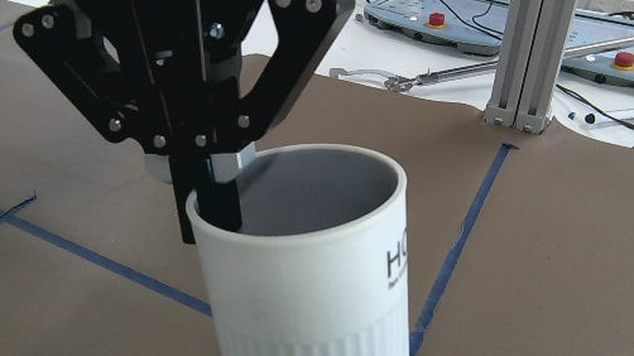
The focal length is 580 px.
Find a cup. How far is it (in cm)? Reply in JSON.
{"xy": [308, 283], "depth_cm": 20.4}
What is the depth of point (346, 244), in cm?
20.2
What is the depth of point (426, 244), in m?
0.522
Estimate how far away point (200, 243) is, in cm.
21.8
